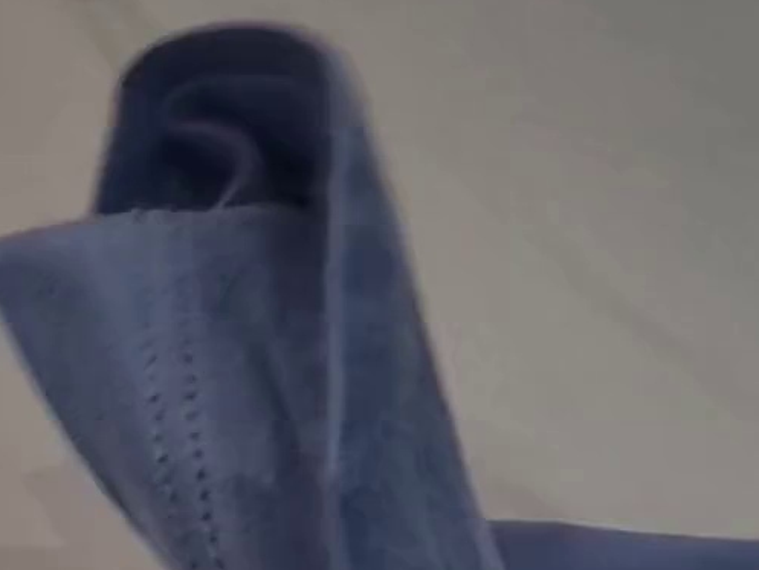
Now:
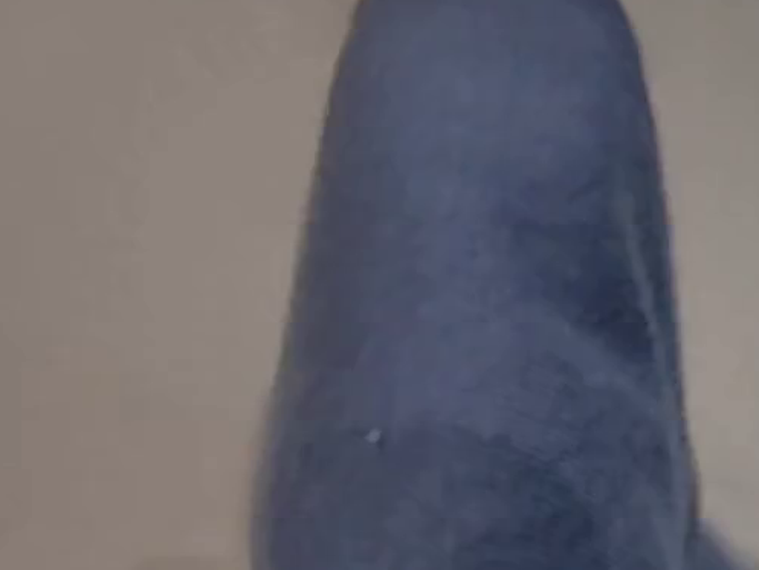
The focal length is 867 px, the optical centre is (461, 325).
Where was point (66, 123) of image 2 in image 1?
out of view
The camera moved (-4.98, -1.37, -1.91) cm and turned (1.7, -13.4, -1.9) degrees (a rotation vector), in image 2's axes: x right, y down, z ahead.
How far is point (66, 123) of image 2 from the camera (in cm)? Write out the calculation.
Match in image 1: out of view, so can't triangulate
Depth ≈ 37.1 cm
